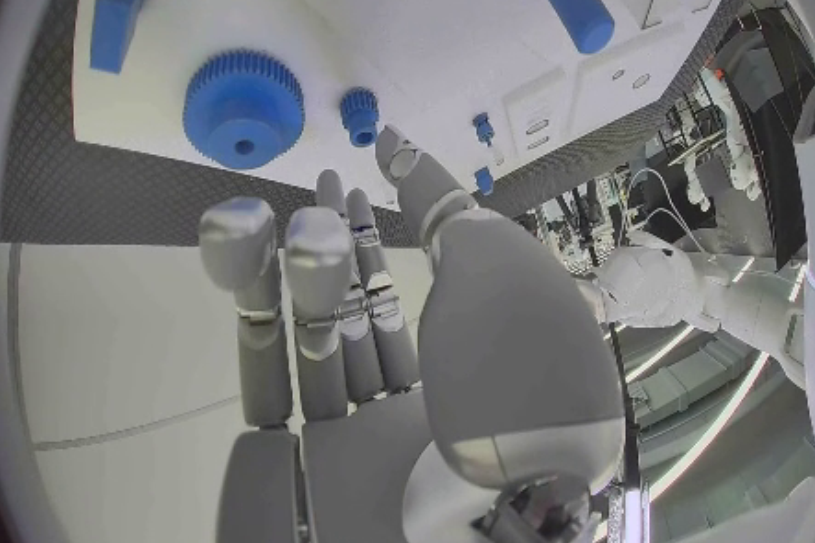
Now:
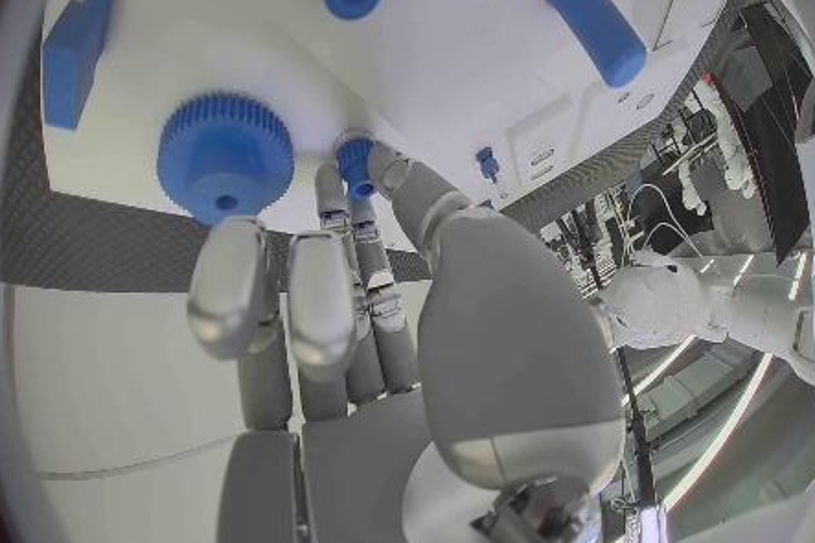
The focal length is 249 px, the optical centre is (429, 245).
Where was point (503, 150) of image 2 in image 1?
[498, 116]
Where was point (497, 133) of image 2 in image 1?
[492, 100]
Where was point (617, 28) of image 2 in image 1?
[588, 2]
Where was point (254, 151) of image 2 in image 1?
[271, 102]
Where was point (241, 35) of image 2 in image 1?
[265, 2]
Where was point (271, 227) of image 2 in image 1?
[282, 178]
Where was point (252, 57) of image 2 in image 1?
[273, 21]
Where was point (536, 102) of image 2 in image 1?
[529, 72]
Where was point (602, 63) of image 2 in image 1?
[574, 32]
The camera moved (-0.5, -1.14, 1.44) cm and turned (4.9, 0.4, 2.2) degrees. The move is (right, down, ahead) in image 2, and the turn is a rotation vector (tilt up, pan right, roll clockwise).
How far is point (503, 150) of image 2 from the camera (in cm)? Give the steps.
Same point in image 1: (498, 116)
Lens distortion: too large to triangulate
Depth by eye ≈ 19.5 cm
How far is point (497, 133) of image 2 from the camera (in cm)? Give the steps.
Same point in image 1: (492, 100)
Lens distortion: too large to triangulate
Depth by eye ≈ 17.0 cm
